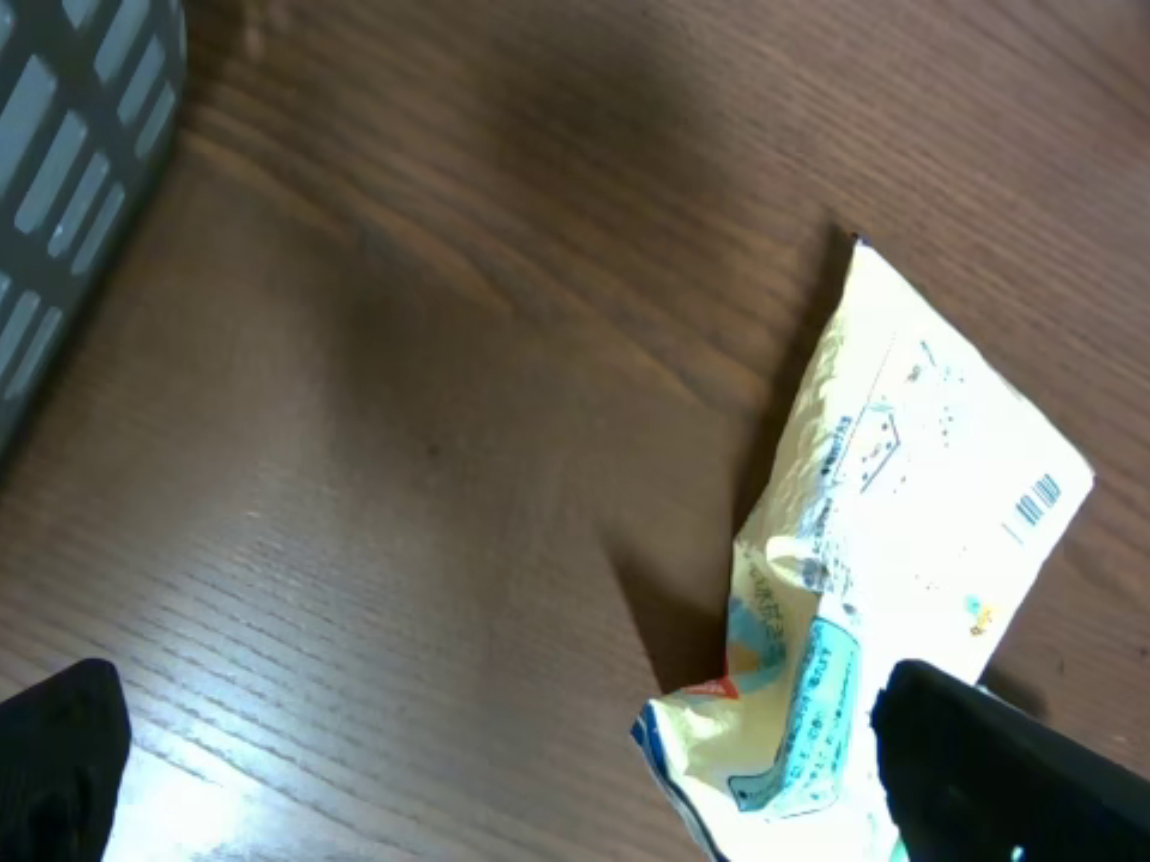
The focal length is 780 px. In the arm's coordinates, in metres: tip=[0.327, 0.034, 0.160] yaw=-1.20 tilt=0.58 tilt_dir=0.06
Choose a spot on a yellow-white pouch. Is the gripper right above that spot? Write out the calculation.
Yellow-white pouch: pixel (897, 513)
Going straight down, the gripper lands at: (392, 576)
Error right in the image ≈ 0.155 m
Error up in the image ≈ 0.022 m
Image right, in the arm's axes = (cos(yaw), sin(yaw)) = (cos(-1.20), sin(-1.20)) = (0.362, -0.932)
Image up, in the arm's axes = (-sin(yaw), cos(yaw)) = (0.932, 0.362)
Move = error right · image right + error up · image up = 0.155 · (0.362, -0.932) + 0.022 · (0.932, 0.362) = (0.077, -0.136) m
Target = tip + move = (0.327, 0.034) + (0.077, -0.136) = (0.404, -0.102) m
Length of the move = √(0.077² + (-0.136)²) = 0.156 m
Lined up (within 0.02 m)? 0.156 ≥ 0.02, so no
